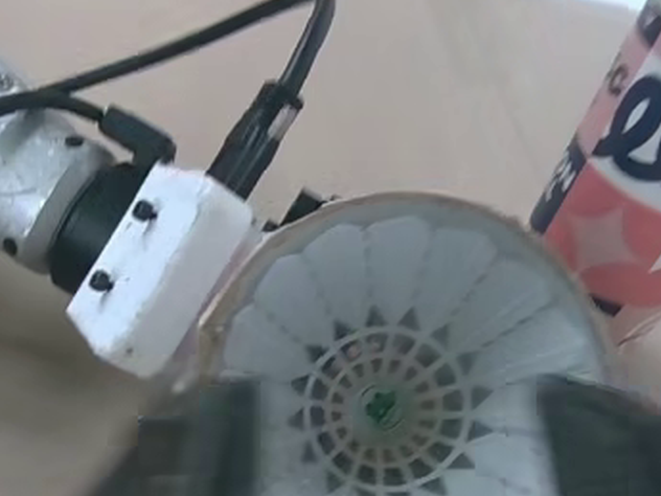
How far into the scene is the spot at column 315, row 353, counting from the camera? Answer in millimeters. 136
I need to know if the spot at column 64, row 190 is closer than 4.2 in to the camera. no
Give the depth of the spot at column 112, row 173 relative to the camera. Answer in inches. 9.6
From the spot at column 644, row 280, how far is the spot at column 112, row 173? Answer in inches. 7.9
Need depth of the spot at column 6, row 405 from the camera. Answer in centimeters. 26.4
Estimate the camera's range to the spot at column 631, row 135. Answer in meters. 0.264
